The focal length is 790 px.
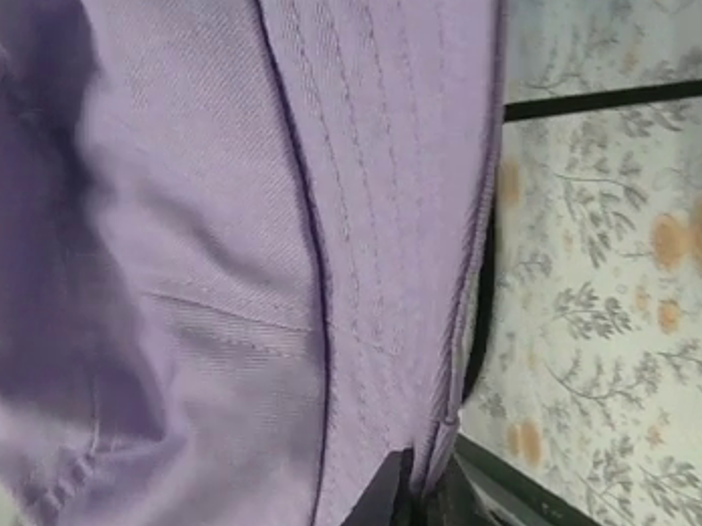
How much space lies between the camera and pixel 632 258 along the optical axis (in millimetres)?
428

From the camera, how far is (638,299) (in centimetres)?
42.5

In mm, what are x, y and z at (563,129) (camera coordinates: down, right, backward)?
(-85, 137, -508)

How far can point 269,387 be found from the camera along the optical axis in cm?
21.3

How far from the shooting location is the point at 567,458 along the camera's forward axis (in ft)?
1.748

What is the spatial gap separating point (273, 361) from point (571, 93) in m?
0.352

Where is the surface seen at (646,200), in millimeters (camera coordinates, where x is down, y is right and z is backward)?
(-33, 157, -411)

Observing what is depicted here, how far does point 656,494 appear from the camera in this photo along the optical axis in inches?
16.31

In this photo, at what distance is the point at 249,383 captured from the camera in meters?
0.216

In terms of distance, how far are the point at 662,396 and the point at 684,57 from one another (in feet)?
0.562

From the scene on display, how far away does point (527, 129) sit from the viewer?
1.873 ft

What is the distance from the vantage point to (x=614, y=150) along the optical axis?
0.444m

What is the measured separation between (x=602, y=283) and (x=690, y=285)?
9.5 centimetres

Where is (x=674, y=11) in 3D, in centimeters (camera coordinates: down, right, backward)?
(-12.0, 15.5, -37.6)

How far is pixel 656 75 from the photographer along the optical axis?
1.294ft
